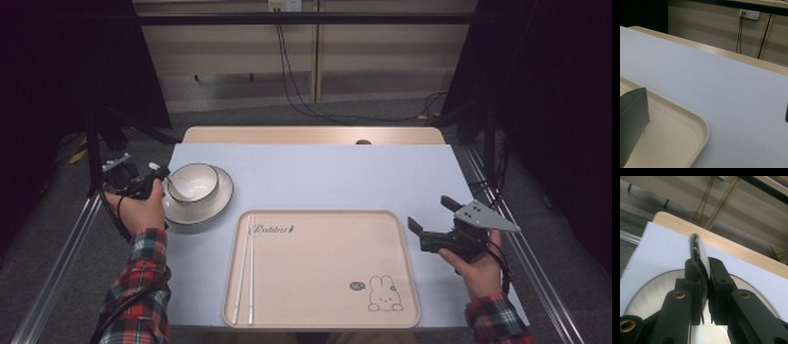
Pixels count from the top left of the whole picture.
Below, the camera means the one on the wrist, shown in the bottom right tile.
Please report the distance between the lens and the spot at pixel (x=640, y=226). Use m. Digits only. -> 1.260
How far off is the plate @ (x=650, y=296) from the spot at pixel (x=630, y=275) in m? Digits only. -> 0.052
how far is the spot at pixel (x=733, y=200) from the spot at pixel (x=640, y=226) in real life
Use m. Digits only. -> 0.833
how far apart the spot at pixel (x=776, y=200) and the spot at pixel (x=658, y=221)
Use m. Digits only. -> 1.369
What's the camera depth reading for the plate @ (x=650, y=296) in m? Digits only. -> 0.172
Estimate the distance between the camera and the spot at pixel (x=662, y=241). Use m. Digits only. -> 0.274
